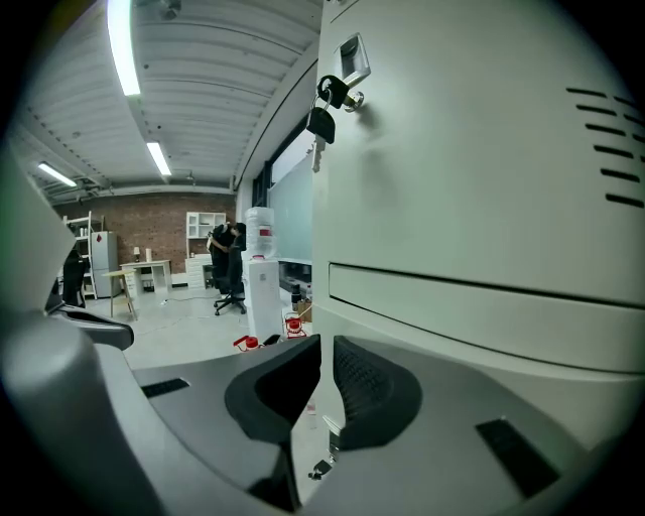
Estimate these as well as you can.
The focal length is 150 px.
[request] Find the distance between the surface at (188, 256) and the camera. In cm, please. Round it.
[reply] Roughly 323 centimetres
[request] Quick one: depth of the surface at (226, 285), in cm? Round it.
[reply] Roughly 206 centimetres
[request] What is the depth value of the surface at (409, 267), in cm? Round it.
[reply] Roughly 8 centimetres
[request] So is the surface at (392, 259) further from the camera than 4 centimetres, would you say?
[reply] Yes
